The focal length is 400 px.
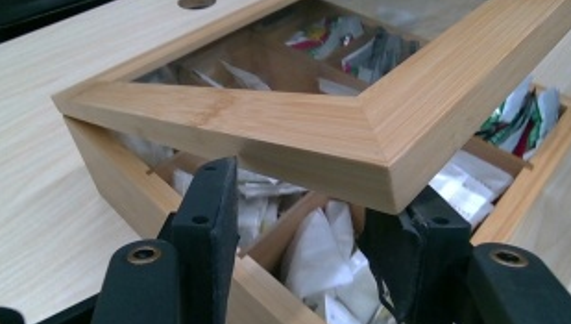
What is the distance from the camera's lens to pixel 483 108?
0.094 meters

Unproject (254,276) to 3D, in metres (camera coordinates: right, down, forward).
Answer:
(-0.013, 0.047, 0.164)

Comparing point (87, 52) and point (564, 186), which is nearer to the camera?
point (564, 186)

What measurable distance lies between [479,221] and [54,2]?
3.710 feet

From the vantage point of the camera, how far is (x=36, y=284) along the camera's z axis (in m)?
0.237

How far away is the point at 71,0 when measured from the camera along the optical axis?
1.017 meters

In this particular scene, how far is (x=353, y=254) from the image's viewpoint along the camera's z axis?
187mm

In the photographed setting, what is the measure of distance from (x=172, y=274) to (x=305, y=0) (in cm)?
33.1

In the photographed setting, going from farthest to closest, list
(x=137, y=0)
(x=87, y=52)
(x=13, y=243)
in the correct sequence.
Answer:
(x=137, y=0), (x=87, y=52), (x=13, y=243)

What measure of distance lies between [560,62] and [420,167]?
43.8cm

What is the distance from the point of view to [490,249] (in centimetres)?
7.1

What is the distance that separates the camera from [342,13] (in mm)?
324

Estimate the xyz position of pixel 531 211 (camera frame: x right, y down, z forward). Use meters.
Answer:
(0.171, 0.035, 0.285)

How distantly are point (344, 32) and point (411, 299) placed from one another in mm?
267

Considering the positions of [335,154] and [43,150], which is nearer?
[335,154]

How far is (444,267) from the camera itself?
0.074 m

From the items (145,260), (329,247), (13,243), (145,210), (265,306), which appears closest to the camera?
(145,260)

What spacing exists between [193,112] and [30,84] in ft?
1.109

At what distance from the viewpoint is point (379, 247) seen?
0.291 ft

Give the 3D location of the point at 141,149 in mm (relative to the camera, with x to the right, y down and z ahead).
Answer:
(-81, -7, 223)

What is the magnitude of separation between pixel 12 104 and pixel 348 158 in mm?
393

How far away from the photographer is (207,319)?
0.075 m

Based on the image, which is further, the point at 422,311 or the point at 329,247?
the point at 329,247
